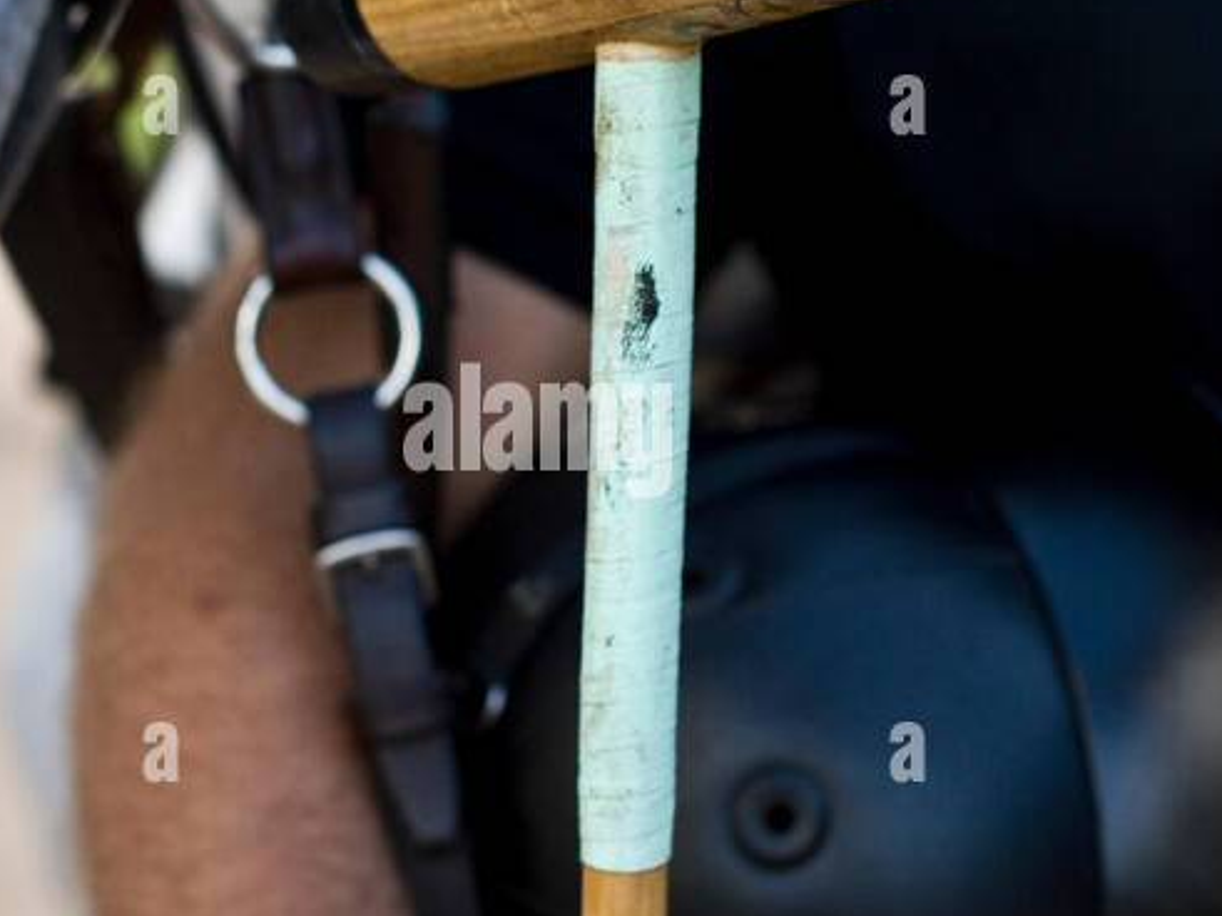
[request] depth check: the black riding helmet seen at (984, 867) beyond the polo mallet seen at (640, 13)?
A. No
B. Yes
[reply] B
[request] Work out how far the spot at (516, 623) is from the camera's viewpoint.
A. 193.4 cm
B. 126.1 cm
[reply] B
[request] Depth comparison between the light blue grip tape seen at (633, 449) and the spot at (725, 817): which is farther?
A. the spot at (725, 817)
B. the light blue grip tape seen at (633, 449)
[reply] A
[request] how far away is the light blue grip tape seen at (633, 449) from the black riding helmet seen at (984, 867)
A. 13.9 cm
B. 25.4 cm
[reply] B
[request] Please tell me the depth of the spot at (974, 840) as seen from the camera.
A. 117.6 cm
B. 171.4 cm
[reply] A
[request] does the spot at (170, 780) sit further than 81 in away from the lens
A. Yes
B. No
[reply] B
